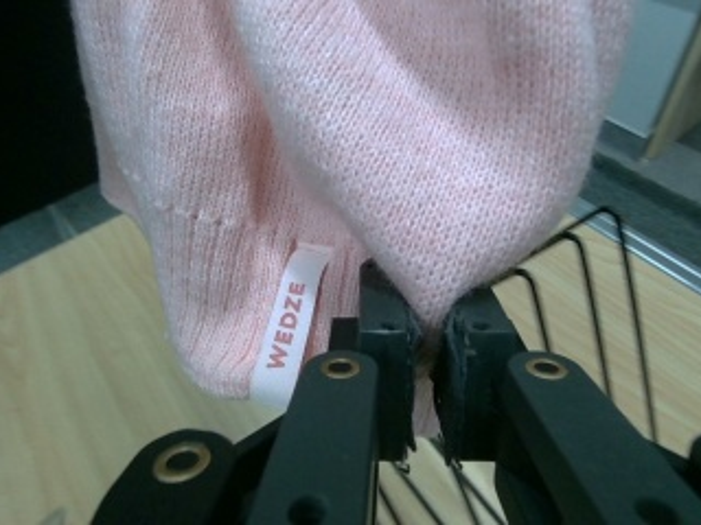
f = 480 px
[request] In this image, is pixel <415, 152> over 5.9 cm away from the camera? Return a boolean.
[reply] true
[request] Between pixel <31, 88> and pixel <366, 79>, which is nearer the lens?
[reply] pixel <366, 79>
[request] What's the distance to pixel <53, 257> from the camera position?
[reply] 48.9 cm
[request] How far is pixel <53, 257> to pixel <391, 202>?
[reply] 50.4 cm
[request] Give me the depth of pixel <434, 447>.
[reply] 31.7 cm
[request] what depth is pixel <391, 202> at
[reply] 8.7 cm
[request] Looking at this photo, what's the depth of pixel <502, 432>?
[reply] 7.6 cm
